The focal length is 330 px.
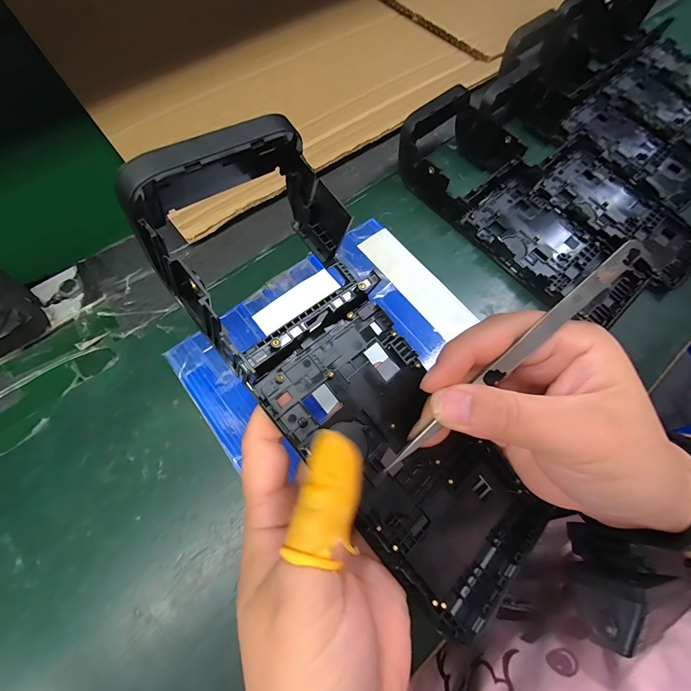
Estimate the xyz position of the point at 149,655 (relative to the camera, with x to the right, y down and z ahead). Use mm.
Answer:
(-102, 162, 175)

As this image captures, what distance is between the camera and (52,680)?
0.169m

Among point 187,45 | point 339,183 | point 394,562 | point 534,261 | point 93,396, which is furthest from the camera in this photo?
point 187,45

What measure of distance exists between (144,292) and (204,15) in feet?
1.228

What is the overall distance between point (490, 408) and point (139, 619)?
0.698 ft

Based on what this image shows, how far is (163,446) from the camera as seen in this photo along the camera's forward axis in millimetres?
211

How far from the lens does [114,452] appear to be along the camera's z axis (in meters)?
0.208

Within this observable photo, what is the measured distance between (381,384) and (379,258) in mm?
129

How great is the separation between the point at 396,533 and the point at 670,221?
35.1 centimetres

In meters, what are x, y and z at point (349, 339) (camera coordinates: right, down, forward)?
(0.002, -0.003, 0.162)

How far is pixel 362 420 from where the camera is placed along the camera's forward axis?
0.153 meters

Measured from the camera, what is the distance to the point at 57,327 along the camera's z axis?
23.4cm

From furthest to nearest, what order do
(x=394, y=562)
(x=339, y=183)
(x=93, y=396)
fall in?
1. (x=339, y=183)
2. (x=93, y=396)
3. (x=394, y=562)

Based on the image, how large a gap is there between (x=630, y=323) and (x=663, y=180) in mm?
155

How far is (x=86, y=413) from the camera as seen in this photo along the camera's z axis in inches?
8.49

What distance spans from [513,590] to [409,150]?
34.1cm

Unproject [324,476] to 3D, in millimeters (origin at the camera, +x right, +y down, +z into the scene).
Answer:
(-7, 44, 113)

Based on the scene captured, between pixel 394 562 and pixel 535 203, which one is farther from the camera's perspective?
pixel 535 203

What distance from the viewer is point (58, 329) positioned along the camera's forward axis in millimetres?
234

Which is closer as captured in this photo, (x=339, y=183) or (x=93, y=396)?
(x=93, y=396)

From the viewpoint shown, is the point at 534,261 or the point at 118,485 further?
the point at 534,261

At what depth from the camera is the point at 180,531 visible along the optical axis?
196 mm

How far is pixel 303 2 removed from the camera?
403mm
